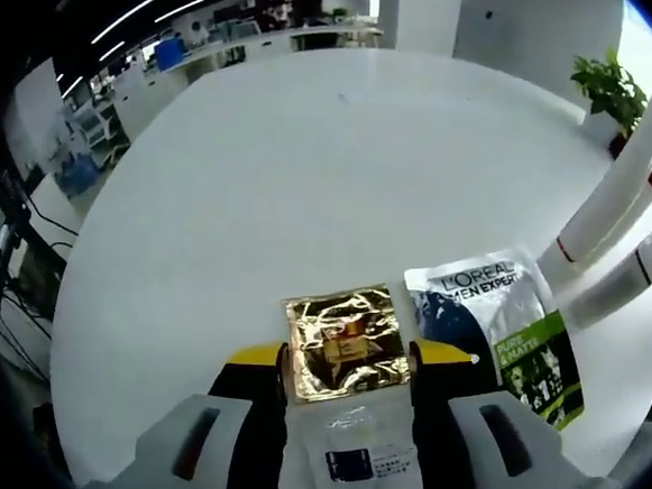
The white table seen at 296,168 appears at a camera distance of 21.6 cm.
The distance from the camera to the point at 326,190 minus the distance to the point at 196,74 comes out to -170.8 cm.
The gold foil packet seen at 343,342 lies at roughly 12.5 cm from the camera.
